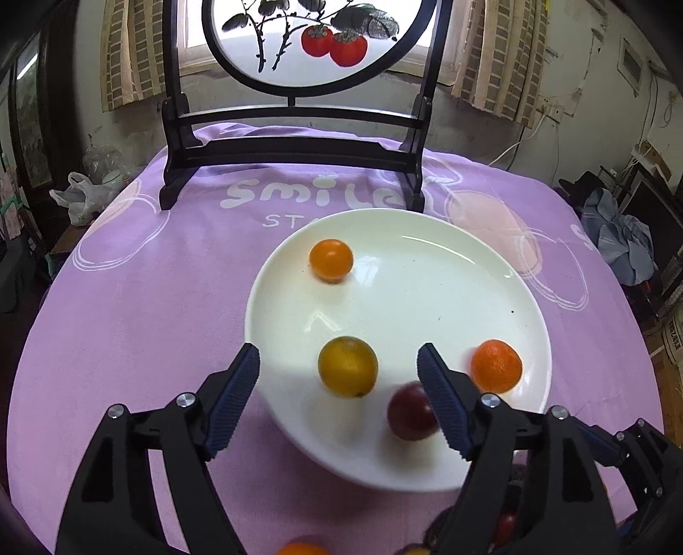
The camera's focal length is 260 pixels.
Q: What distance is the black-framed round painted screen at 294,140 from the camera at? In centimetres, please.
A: 31.7 cm.
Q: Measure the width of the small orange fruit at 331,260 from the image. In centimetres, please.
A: 3.6 cm.
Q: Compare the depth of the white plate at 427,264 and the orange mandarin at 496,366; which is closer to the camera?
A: The orange mandarin.
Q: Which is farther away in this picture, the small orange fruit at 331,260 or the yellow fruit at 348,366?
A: The small orange fruit.
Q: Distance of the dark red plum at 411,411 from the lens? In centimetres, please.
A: 13.1 cm.
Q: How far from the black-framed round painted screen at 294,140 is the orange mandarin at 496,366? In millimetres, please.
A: 344 mm.
